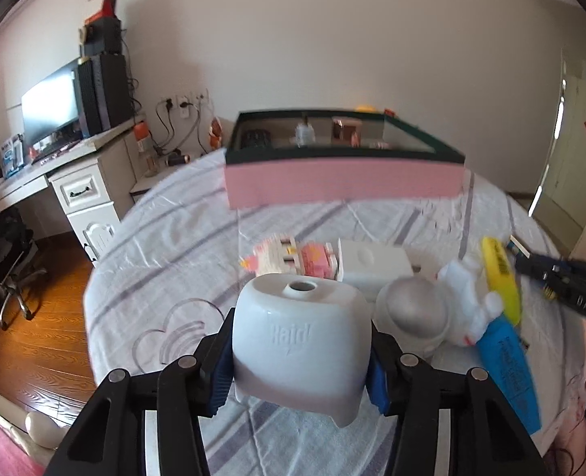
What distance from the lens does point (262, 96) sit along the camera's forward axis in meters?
1.161

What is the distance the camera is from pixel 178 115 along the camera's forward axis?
3.652ft

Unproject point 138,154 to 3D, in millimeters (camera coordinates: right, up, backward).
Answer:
(-725, 399, -963)

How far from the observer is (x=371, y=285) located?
14.5 cm

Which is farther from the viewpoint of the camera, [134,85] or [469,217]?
[134,85]

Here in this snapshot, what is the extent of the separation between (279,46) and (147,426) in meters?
1.420

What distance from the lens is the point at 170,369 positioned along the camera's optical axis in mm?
66

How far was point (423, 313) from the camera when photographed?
0.345 feet

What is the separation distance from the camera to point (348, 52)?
106.2cm

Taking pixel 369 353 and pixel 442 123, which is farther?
pixel 442 123

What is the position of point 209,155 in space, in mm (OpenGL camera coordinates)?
(-135, 133, -371)

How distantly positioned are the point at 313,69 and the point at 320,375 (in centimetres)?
140.6

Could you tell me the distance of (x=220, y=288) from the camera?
160 mm

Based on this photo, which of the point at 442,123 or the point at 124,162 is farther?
the point at 442,123

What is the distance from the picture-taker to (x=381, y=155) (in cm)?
23.2

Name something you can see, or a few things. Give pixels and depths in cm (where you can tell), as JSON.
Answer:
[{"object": "monitor", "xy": [50, 108]}, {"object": "white adapter", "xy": [374, 261], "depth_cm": 15.5}]

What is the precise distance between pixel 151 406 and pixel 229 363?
0.110ft

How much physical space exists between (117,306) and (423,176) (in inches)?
12.52
